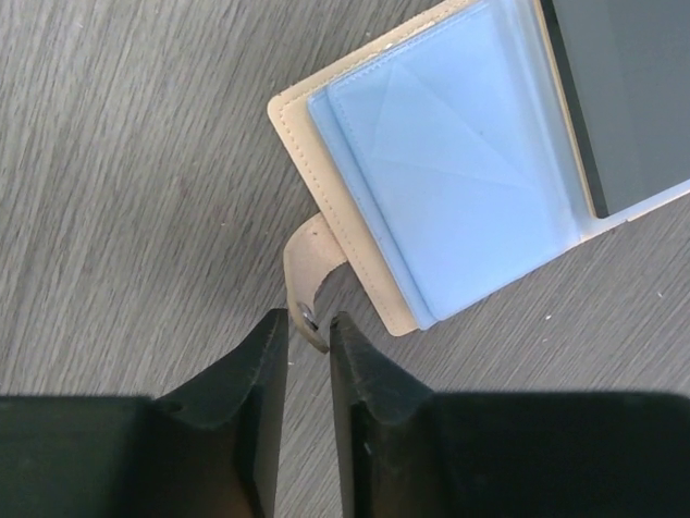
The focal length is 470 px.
Still short of the beige cover seen at x=312, y=257 after the jaws advance 2 inches straight ahead?
No
How far away from the viewer does the dark grey rectangle seen at x=642, y=47 sit? No need to be exact.
Approx. 6 inches
Should the TCP slide left or right to align with the dark grey rectangle seen at x=642, y=47?
Right
